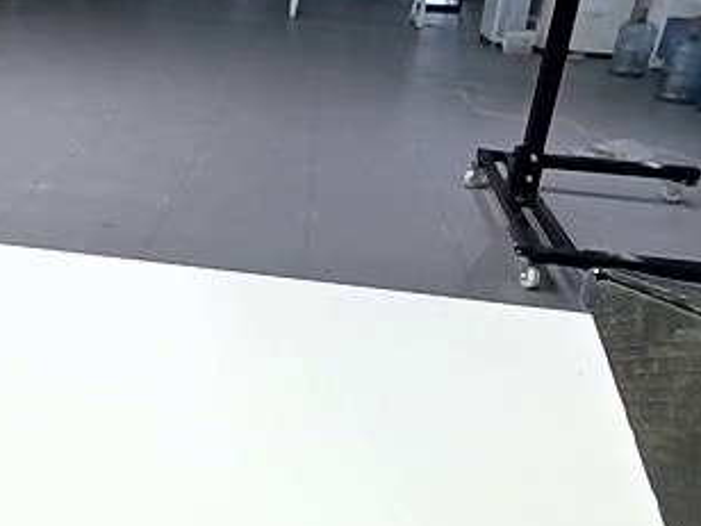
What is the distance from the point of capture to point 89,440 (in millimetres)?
307

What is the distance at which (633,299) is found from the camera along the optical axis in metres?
0.090

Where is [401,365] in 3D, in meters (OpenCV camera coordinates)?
(0.027, 0.056, 0.391)

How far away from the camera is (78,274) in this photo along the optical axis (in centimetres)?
42.8

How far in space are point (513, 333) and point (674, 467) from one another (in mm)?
357

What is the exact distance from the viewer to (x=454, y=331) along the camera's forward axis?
0.429 metres

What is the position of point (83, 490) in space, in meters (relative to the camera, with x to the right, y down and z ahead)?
(-0.112, 0.095, 0.283)

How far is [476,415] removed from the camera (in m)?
0.364

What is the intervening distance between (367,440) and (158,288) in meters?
0.172

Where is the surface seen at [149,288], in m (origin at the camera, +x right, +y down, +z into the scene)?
(-0.128, 0.016, 0.426)

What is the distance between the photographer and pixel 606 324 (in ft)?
0.318

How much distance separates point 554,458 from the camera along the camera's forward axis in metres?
0.344

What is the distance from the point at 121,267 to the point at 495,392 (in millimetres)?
244

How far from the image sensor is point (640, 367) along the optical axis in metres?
0.089

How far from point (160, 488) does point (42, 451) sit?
0.057 meters

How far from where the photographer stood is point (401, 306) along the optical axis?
445mm
